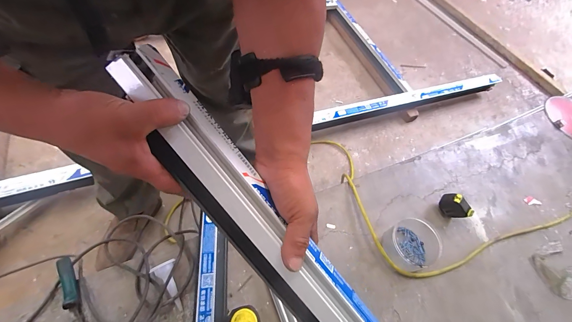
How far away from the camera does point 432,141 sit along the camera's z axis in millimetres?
1261

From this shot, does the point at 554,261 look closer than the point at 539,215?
Yes

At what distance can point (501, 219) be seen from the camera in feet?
2.468

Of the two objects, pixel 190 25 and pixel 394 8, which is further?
pixel 394 8

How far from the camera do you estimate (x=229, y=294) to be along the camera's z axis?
1.881 ft

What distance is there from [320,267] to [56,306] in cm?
52.2

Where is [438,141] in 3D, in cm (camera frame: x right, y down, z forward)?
(67.4, -8.8, 126.3)

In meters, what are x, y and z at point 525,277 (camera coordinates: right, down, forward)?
(0.563, 0.273, 0.671)

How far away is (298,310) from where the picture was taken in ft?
1.035

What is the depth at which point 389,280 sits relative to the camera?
0.635 m

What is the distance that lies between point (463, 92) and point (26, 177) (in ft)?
5.867

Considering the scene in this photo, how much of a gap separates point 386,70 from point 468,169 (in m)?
0.721

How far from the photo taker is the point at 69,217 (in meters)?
0.883

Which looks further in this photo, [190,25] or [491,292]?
[491,292]

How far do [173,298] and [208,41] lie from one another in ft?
1.609

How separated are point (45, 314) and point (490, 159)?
115.2 cm

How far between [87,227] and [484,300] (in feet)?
3.563

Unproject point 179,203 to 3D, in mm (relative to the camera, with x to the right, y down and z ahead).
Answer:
(-353, 141, 947)

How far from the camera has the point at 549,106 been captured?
1085mm

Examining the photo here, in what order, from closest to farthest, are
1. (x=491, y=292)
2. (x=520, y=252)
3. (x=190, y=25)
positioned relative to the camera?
(x=190, y=25)
(x=491, y=292)
(x=520, y=252)

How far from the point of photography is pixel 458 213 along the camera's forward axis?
70.6 centimetres

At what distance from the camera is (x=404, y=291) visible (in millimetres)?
624

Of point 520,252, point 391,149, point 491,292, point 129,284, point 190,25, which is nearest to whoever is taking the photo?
point 190,25
